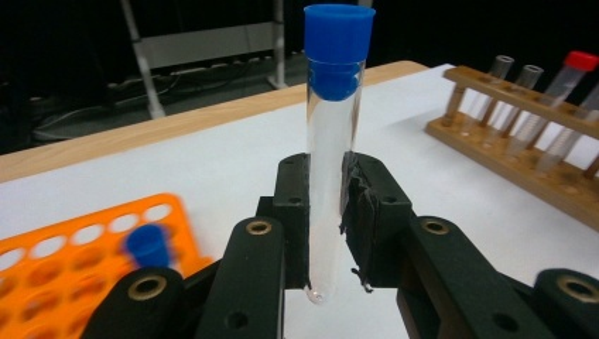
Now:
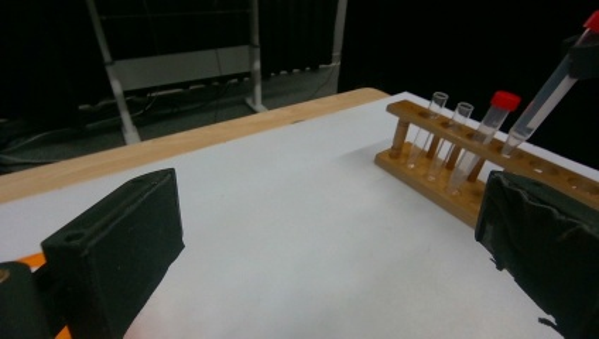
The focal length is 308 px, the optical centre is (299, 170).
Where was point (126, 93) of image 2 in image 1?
[153, 71]
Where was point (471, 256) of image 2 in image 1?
[533, 220]
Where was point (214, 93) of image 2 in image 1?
[236, 72]
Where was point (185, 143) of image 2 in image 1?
[231, 112]
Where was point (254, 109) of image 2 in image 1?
[277, 87]
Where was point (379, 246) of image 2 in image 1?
[439, 209]
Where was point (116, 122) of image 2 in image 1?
[142, 100]
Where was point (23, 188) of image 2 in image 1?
[86, 151]
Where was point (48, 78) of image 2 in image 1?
[79, 55]
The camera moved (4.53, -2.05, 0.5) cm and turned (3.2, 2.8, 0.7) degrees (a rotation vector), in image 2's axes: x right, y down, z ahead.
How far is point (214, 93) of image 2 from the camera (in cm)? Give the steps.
In image 1: (236, 72)
Lens distortion: small
With the camera's turn undone = (236, 72) rotated by (-3.2, -2.8, -0.7) degrees = (220, 91)
Shift in x = 220 − 214 = 6 px, too small to triangulate
Depth by eye ≈ 214.6 cm
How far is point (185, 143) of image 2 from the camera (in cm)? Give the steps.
In image 1: (231, 112)
Lens distortion: small
With the camera's turn undone = (231, 112) rotated by (-3.2, -2.8, -0.7) degrees = (215, 130)
Shift in x = 215 − 185 = 30 px
Pixels from centre = 215 − 299 = -84 px
Depth = (focal length × move right − pixels from centre × move ahead) ÷ shift = (308 × 4.53 − (-84) × 0.5) ÷ 30 = (1395.24 − (-42)) ÷ 30 = 1437.24 ÷ 30 = 47.9 cm
